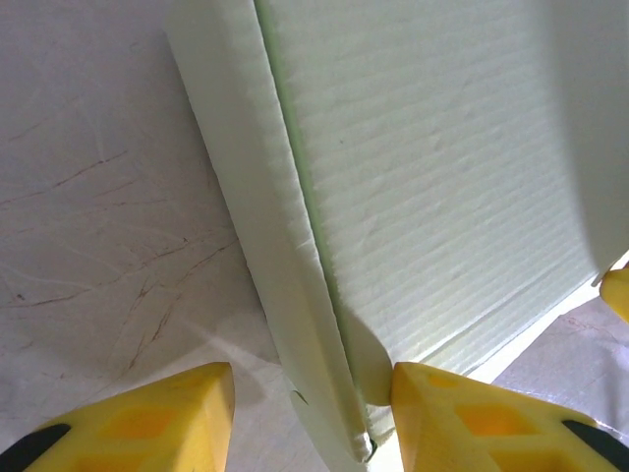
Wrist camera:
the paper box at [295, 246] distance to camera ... 7.8 centimeters.
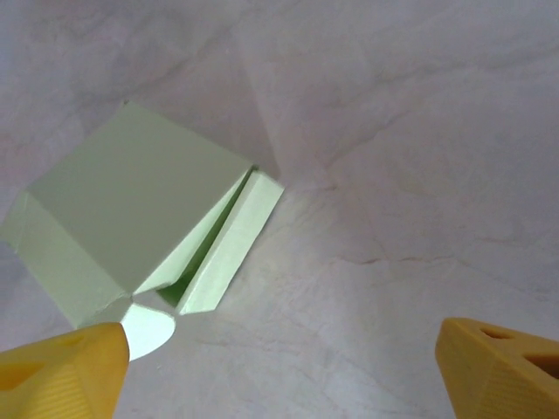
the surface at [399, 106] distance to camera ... 22.5 centimeters.
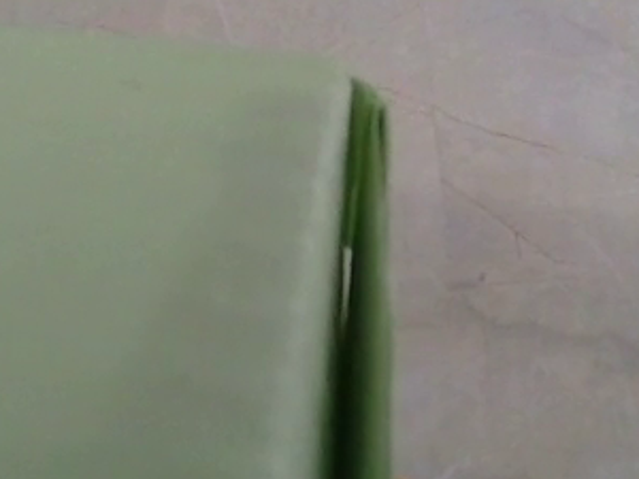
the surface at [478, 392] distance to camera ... 14.3 centimeters.
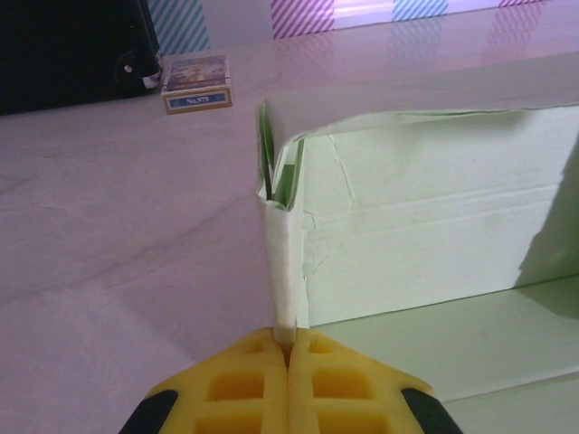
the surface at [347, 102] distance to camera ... 8.0 centimeters.
